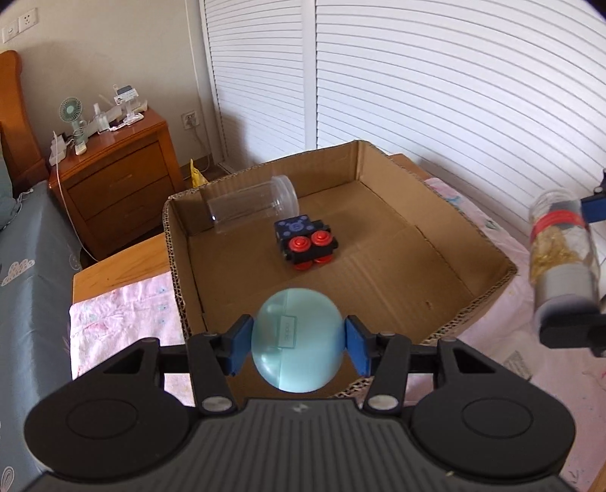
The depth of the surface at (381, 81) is 48.3 centimetres.
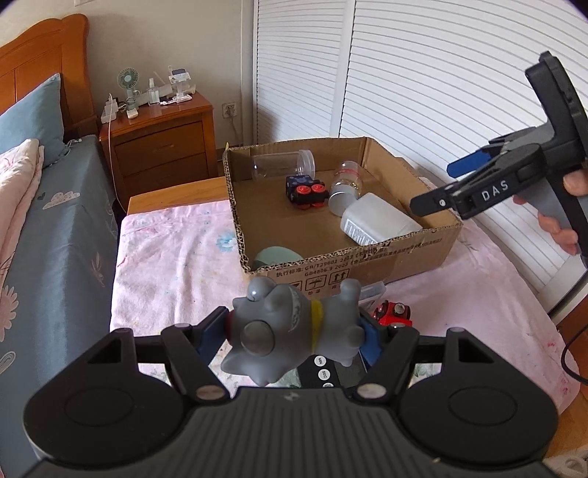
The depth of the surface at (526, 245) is 41.3 centimetres.
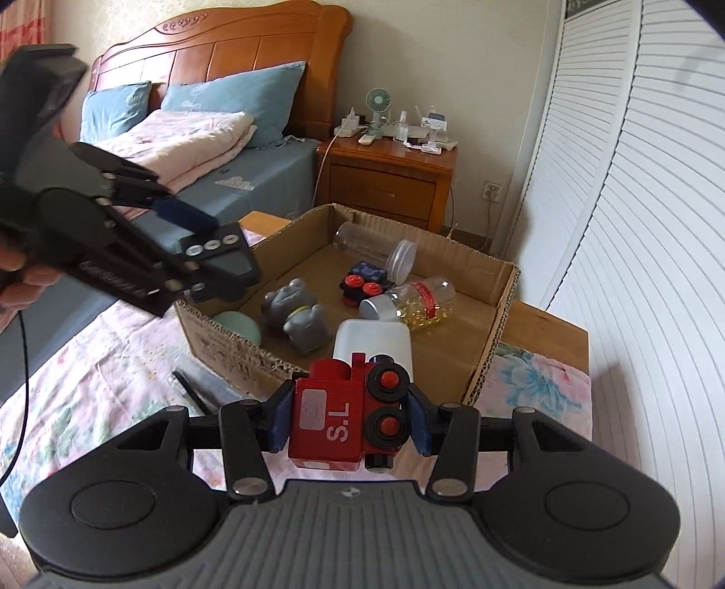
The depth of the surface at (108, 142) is 84.7 centimetres.
